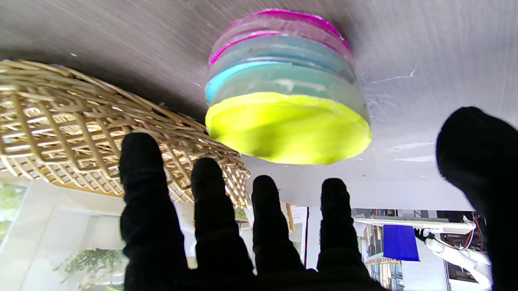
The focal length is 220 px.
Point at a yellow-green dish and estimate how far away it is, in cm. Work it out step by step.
Position in the image: (326, 142)
Edge pixels: (205, 121), (370, 135)
Span in pixels = √((370 - 205)² + (135 - 121)²) = 166 px
True span ≈ 8.3 cm
Depth = focal length · true span / span in pixels = 220 · 8.3 / 166 = 11.0 cm
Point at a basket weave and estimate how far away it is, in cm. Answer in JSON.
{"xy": [69, 115], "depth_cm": 14.5}
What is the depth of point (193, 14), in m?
0.113
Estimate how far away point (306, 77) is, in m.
0.091
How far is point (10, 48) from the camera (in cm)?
14.9
